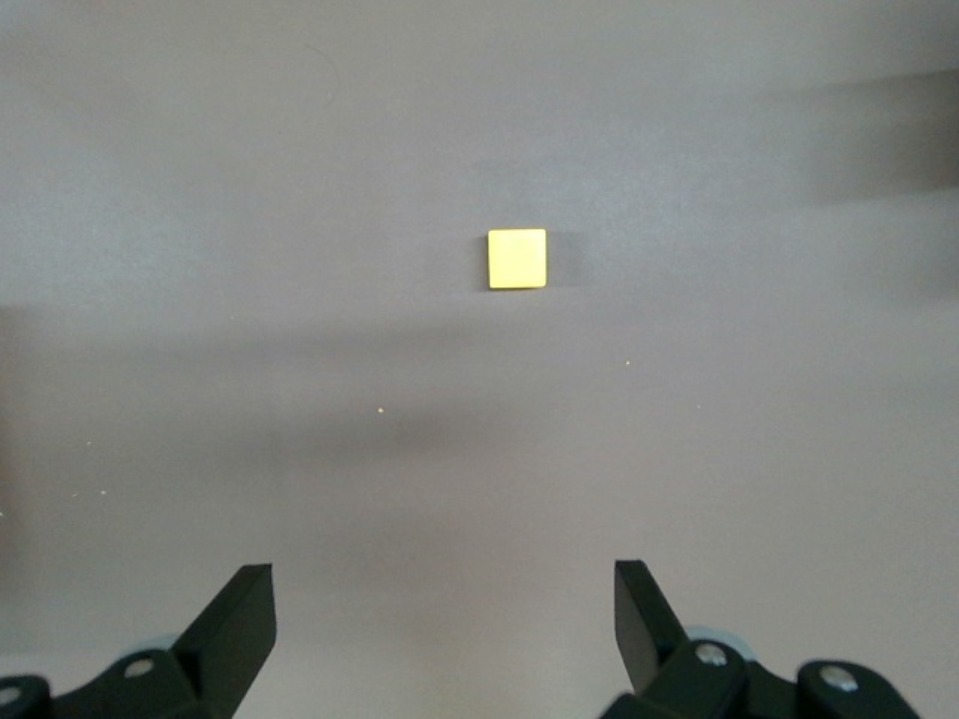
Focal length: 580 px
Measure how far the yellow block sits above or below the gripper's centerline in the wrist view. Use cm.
I'd say 11.5 centimetres up.

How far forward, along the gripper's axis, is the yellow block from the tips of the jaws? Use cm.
Something like 35.0 centimetres.

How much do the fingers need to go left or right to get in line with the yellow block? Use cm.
Probably 4.4 centimetres right.

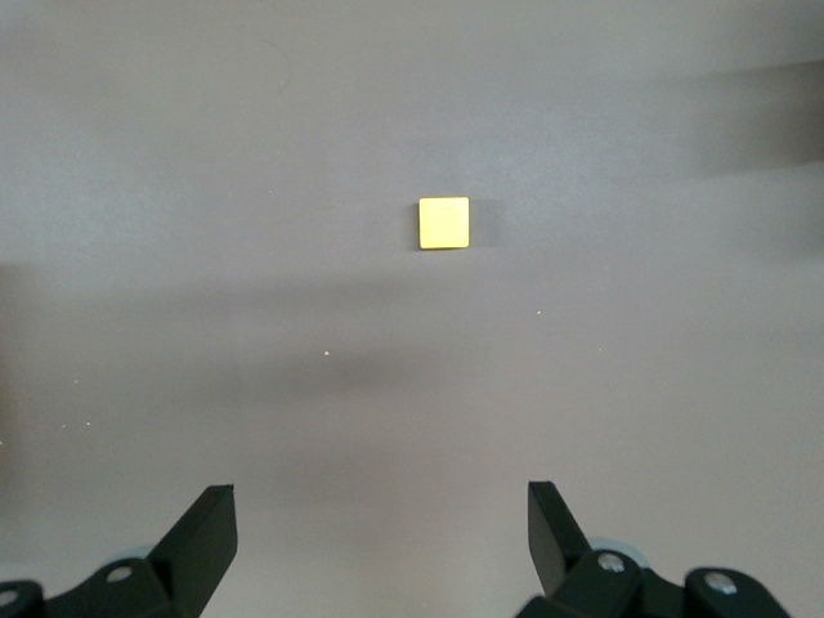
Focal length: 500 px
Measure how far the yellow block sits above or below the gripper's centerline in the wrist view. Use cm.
I'd say 11.5 centimetres up.

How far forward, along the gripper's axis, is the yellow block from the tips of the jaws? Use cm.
Something like 34.9 centimetres.

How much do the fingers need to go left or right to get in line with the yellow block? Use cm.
Probably 4.4 centimetres right.

